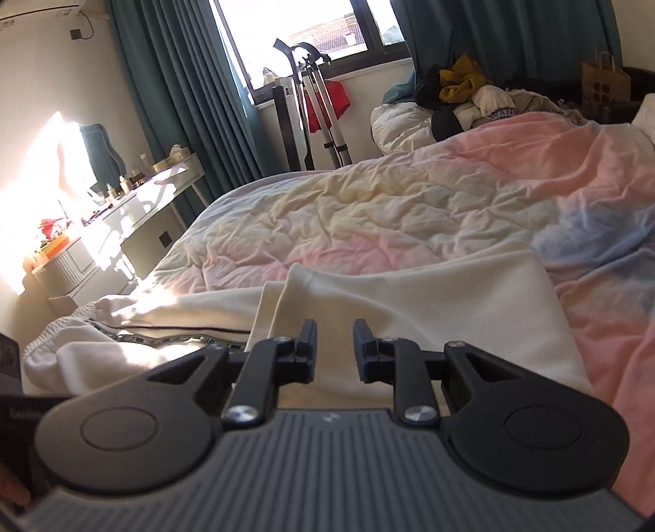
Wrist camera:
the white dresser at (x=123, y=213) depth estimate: 47.3 inches
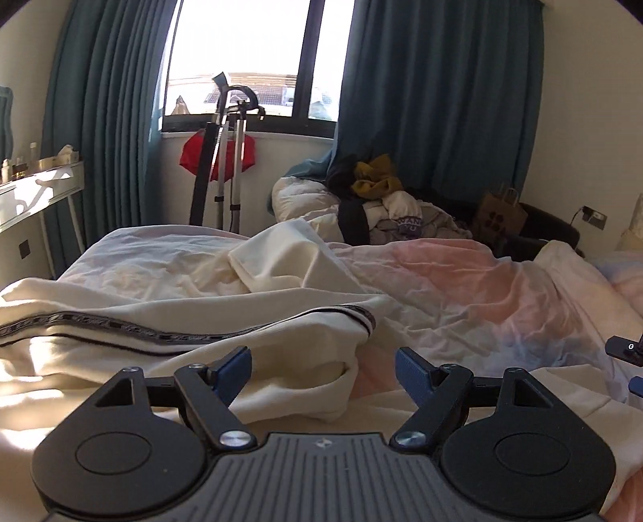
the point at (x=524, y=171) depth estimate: 66.2 inches
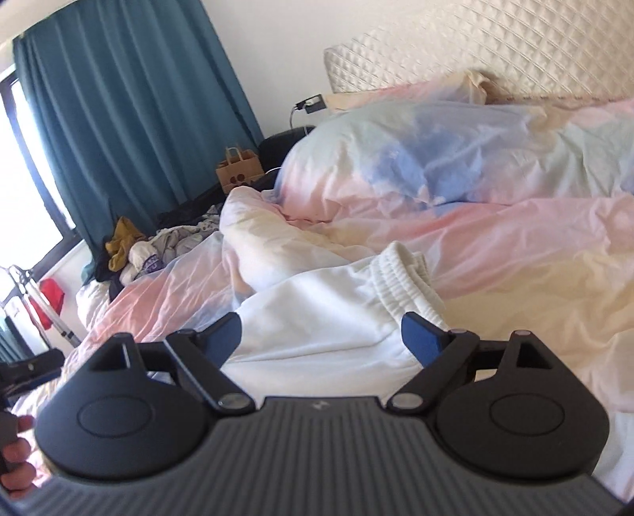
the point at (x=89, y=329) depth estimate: 41.8 inches
